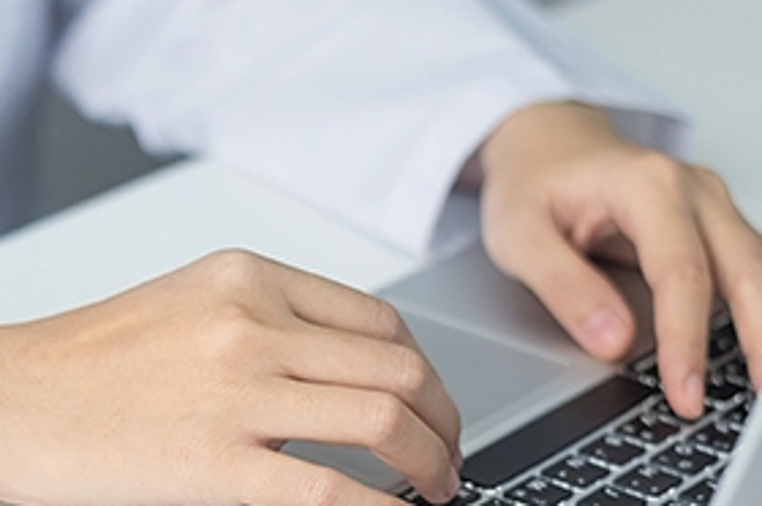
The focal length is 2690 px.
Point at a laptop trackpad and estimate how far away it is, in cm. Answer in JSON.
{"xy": [472, 390], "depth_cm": 114.4}
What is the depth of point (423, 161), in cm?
130.7
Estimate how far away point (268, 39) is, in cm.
142.5
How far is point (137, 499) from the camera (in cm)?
102.7
